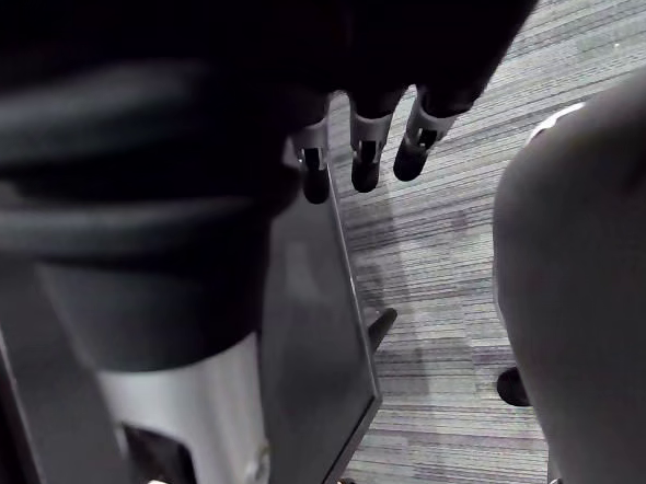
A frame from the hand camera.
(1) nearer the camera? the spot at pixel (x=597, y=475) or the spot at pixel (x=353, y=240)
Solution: the spot at pixel (x=597, y=475)
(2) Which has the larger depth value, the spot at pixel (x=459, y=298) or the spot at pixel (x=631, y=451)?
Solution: the spot at pixel (x=459, y=298)
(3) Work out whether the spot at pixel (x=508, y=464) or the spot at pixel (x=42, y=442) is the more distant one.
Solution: the spot at pixel (x=508, y=464)
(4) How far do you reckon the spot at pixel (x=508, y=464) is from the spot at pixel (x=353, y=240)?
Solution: roughly 544 millimeters
